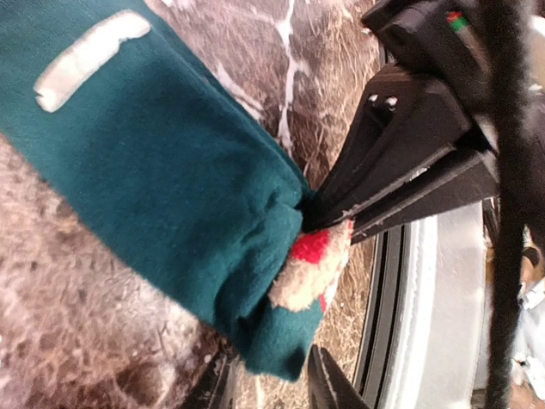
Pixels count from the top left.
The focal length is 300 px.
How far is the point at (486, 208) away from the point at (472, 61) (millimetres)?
Just about 689 millimetres.
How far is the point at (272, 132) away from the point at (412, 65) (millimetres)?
Just about 72 millimetres.
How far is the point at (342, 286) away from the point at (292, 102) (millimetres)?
Just about 104 millimetres.
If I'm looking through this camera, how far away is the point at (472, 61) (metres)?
Roughly 0.063 metres from the viewpoint.
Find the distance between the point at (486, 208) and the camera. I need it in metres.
Roughly 0.578 metres.
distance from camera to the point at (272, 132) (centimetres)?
About 13.6 centimetres from the camera.
